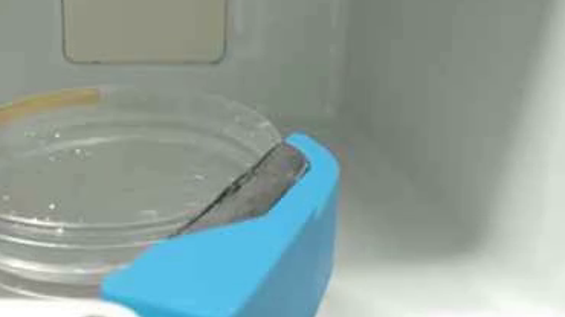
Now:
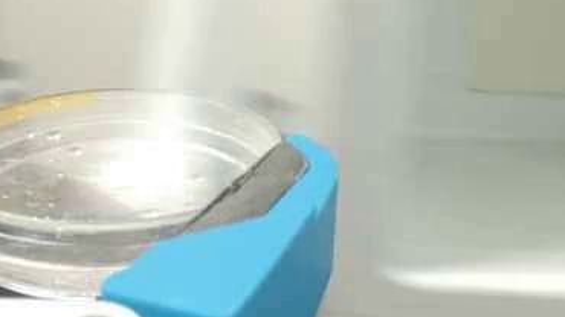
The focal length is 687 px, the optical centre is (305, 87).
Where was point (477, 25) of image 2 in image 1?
out of view
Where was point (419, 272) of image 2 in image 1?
out of view
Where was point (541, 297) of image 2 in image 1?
out of view
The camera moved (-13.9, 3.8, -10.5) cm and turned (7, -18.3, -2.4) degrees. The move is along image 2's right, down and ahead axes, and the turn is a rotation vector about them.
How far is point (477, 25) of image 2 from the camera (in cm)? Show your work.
Match in image 1: out of view, so can't triangulate
Depth by eye ≈ 53.6 cm
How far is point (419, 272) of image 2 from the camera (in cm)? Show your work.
Match in image 1: out of view, so can't triangulate
Depth by eye ≈ 30.3 cm
